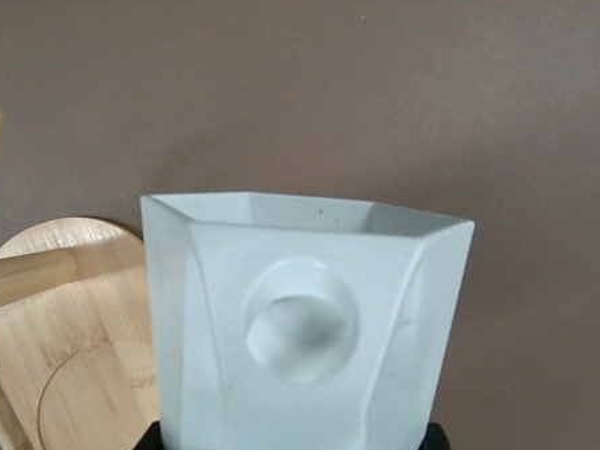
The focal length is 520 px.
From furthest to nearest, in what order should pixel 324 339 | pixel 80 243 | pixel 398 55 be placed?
pixel 398 55, pixel 80 243, pixel 324 339

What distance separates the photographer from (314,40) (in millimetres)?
385

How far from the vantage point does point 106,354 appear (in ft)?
1.201

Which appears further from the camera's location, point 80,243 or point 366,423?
point 80,243

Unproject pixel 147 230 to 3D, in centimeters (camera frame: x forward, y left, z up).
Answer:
(12.3, 3.5, -0.1)

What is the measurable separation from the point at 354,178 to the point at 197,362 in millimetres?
297

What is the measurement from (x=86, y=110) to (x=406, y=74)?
0.230 metres

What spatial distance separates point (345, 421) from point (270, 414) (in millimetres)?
16

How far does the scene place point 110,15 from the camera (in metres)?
0.372

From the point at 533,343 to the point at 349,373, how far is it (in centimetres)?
35.7

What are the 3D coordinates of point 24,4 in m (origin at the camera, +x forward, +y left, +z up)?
(0.368, 0.184, 0.147)

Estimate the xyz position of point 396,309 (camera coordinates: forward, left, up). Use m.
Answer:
(0.101, -0.019, -0.017)

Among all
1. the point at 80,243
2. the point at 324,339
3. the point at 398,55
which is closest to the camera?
the point at 324,339

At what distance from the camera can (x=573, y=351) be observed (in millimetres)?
406

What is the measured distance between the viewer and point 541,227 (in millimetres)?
402

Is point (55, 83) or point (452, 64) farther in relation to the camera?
point (452, 64)

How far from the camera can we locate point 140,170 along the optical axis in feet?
1.231

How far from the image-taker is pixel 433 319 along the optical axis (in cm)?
11.5

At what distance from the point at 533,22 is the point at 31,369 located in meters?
0.448

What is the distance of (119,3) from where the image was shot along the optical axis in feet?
1.223

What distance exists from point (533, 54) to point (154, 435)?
0.389 metres

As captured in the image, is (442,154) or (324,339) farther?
(442,154)

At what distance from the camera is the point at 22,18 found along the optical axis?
0.368 m
